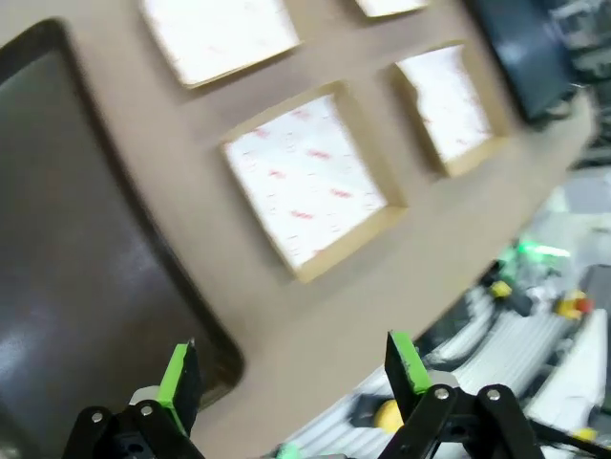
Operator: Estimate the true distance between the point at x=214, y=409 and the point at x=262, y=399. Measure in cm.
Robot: Around 5.0cm.
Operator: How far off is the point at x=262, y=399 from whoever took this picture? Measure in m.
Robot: 0.325m or so.
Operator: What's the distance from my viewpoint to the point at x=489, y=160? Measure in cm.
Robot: Around 42.8cm.
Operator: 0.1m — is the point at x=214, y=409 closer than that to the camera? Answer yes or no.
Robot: no
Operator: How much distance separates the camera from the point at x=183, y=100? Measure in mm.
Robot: The camera is 292mm from the point at x=183, y=100.
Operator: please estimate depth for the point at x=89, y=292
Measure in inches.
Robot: 10.3in from the camera.
